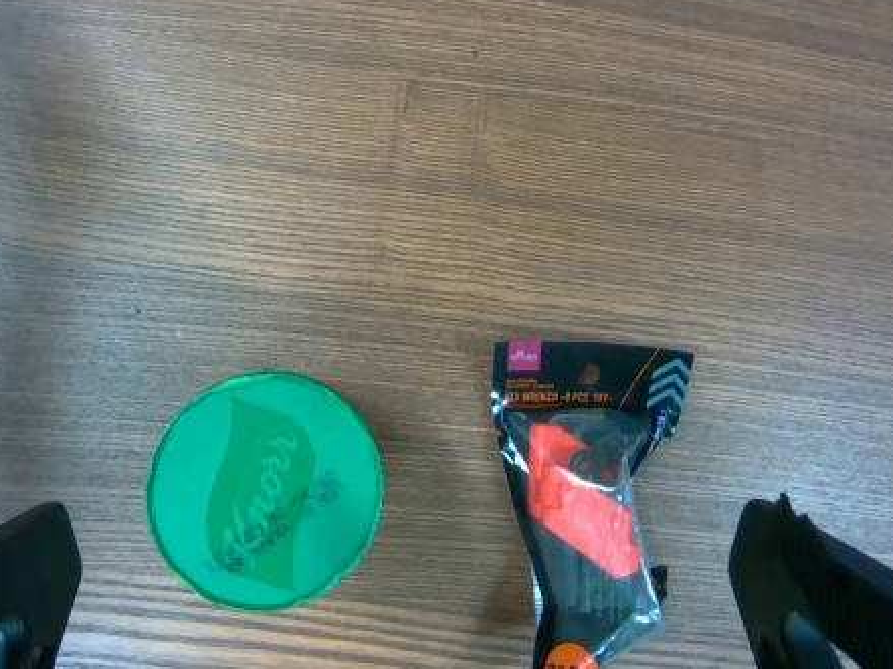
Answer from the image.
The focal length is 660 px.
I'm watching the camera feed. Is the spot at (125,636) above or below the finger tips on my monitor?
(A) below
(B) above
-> A
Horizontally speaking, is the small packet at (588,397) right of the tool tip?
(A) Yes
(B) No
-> A
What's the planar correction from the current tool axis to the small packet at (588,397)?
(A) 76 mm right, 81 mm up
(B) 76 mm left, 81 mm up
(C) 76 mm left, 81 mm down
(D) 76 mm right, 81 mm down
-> D
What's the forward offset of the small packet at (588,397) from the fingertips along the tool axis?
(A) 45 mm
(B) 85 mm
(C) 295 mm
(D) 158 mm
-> D
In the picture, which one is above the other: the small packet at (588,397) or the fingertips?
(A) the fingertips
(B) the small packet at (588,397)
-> B
